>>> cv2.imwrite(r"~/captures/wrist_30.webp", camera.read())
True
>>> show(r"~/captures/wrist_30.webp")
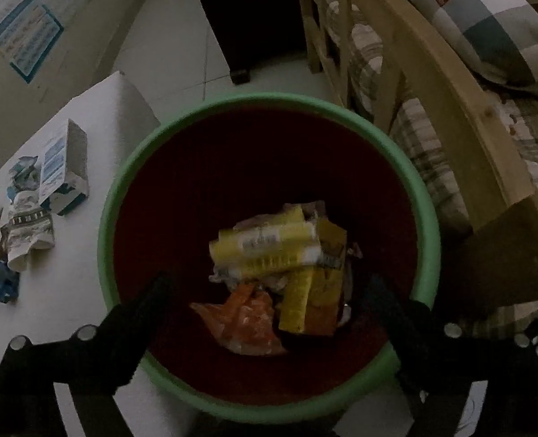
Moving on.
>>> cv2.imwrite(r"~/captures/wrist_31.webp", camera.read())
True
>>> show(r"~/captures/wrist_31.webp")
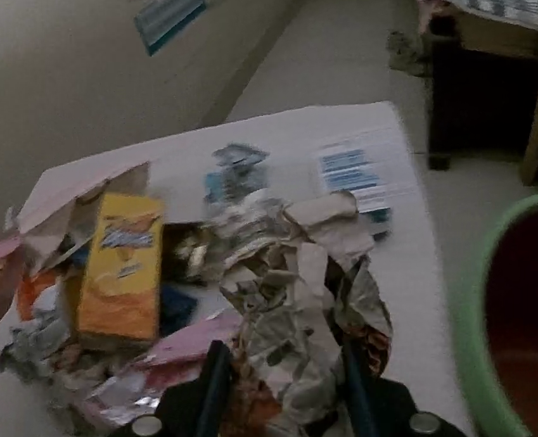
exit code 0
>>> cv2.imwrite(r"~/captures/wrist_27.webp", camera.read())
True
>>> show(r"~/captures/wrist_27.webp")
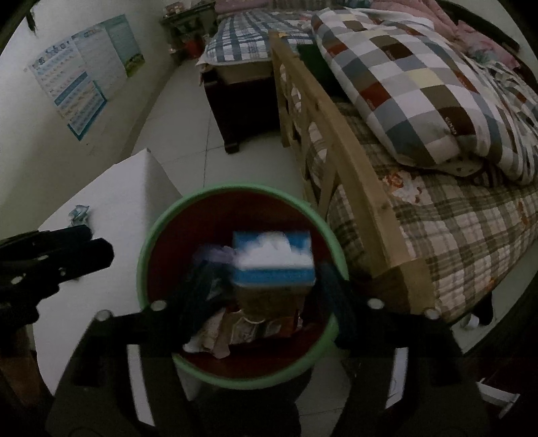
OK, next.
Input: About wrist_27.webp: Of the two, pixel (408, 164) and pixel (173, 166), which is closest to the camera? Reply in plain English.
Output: Pixel (408, 164) sits closer.
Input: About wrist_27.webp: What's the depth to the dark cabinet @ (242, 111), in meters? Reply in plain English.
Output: Approximately 0.805 m.
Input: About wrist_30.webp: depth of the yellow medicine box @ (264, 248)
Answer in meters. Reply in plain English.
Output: Maybe 0.286 m.
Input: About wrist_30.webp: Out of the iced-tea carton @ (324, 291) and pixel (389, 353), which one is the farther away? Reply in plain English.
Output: I'd go with the iced-tea carton @ (324, 291).
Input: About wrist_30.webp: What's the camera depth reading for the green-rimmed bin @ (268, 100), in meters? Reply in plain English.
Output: The green-rimmed bin @ (268, 100) sits about 0.206 m away.
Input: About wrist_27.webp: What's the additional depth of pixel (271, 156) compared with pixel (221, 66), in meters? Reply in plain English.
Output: Pixel (271, 156) is 0.301 m farther back.
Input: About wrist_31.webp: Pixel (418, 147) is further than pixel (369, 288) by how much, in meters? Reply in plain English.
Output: 0.913 m more distance.
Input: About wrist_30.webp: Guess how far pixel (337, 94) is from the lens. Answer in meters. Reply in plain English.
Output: 0.510 m.
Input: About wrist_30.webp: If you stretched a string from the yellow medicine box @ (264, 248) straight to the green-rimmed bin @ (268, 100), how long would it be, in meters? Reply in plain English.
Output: It comes to 0.148 m.
